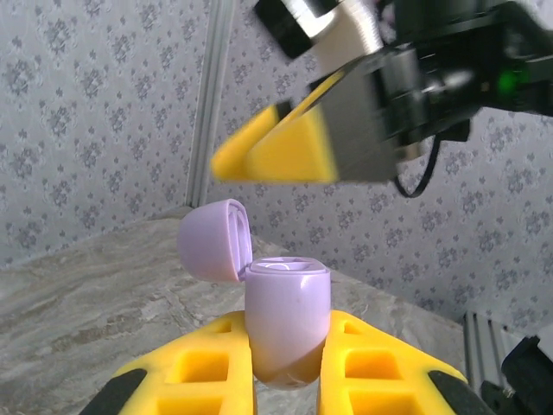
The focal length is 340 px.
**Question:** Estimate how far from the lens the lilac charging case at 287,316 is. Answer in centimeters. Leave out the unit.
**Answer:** 7.1

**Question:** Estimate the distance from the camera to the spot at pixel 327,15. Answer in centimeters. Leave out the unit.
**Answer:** 19.3

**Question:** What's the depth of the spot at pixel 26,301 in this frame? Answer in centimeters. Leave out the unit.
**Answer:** 48.6

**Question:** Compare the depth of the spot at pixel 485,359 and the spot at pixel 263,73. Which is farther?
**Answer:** spot at pixel 263,73

